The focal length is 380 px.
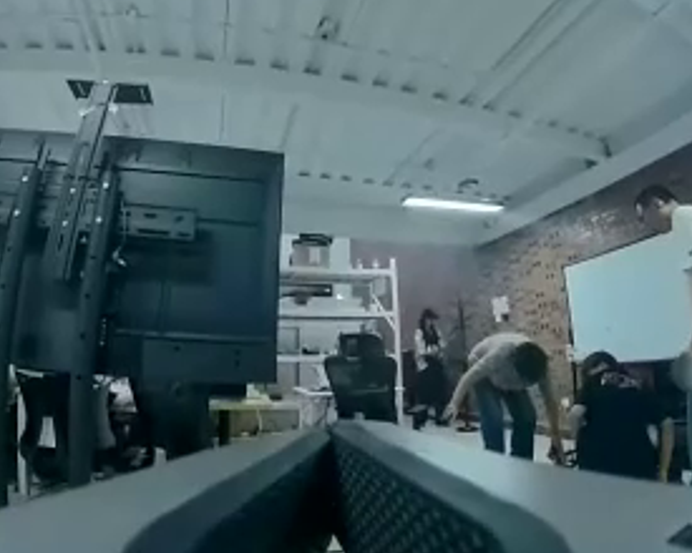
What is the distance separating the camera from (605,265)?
3.009 meters

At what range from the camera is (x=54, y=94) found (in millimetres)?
2410

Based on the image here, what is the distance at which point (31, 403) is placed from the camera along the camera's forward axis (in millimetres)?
1696

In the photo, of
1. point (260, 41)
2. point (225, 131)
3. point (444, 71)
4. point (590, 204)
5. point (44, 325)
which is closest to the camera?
point (44, 325)

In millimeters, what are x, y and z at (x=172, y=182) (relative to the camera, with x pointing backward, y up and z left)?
(-1060, 280, 526)

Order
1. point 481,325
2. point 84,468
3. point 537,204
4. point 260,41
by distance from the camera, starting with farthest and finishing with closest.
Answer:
1. point 481,325
2. point 537,204
3. point 260,41
4. point 84,468

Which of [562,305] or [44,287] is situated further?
[562,305]

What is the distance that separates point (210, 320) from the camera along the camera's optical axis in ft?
3.315

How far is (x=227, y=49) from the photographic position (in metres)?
2.258

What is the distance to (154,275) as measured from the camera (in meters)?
0.985

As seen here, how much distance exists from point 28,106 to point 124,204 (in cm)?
294.2

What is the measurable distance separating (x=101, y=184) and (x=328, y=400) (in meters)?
2.962

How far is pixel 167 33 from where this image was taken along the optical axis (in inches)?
81.12

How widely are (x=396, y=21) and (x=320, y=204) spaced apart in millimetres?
2699

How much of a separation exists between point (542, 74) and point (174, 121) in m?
3.152

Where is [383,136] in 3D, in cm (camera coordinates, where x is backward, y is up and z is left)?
(-349.3, 134.3, -37.1)

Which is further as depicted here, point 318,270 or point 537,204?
point 537,204

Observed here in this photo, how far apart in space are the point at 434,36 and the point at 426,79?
45.4cm

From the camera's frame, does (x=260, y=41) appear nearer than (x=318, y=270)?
Yes

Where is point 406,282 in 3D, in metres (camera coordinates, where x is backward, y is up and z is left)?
(-5.114, -0.091, -0.815)

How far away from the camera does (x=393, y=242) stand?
4.971 meters

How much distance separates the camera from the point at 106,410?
1.939 metres

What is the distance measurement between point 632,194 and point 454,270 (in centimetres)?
257.2
